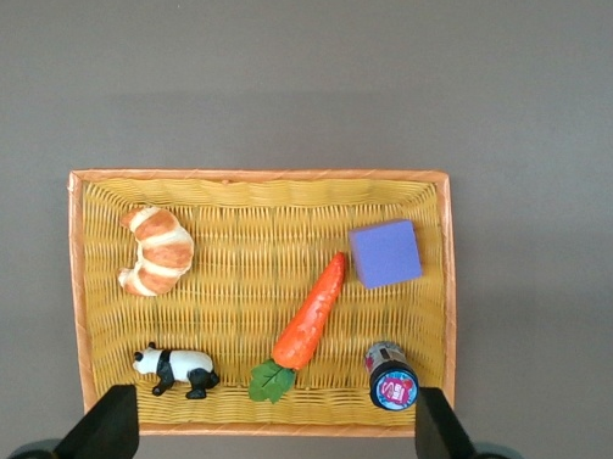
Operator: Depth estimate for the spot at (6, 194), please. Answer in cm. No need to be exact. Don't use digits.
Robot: Fifty-five centimetres
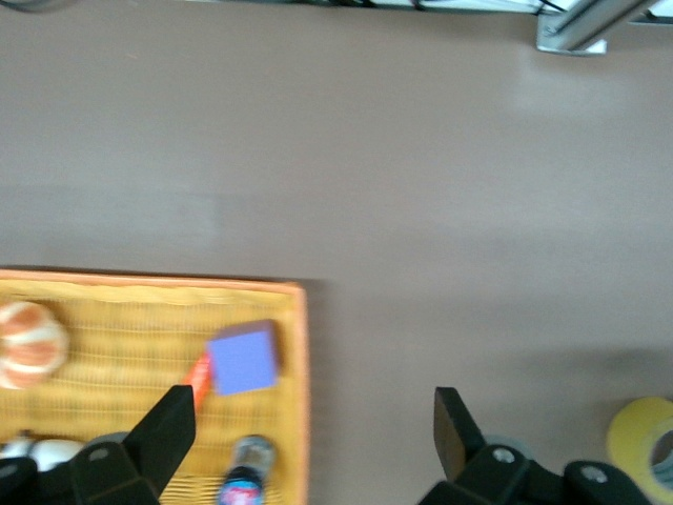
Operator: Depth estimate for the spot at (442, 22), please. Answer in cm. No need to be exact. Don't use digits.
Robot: Forty-eight centimetres
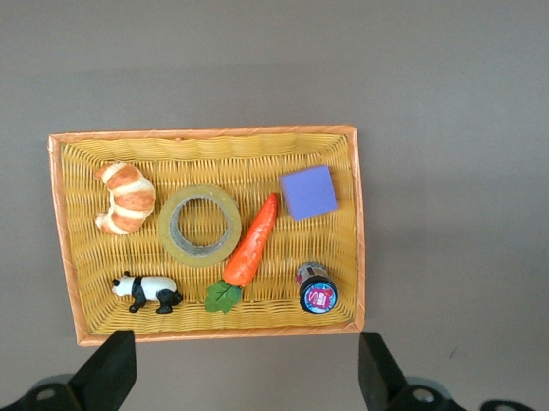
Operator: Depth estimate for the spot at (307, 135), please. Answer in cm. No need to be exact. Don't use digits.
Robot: Fifty centimetres
